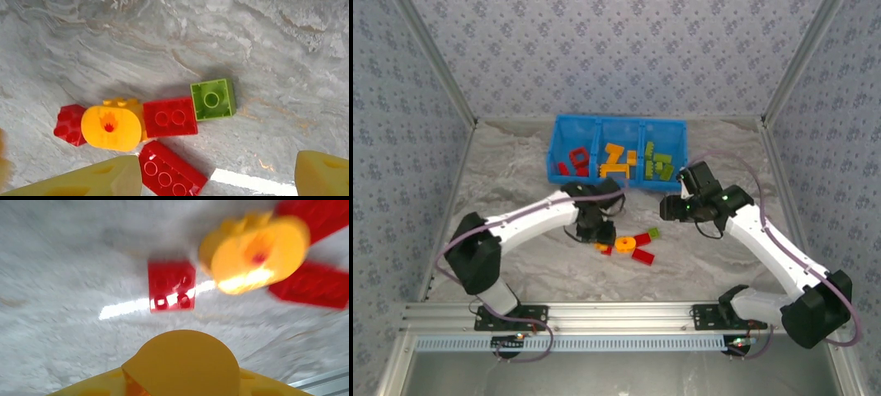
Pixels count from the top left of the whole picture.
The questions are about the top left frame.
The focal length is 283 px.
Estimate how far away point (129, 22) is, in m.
0.280
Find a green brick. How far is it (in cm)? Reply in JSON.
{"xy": [213, 98], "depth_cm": 23.9}
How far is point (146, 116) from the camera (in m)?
0.249
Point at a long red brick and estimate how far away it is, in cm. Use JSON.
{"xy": [172, 176], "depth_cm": 24.3}
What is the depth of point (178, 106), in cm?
24.2
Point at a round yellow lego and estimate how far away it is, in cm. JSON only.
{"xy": [111, 128], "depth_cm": 25.0}
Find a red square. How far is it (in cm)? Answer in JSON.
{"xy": [170, 116], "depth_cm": 24.4}
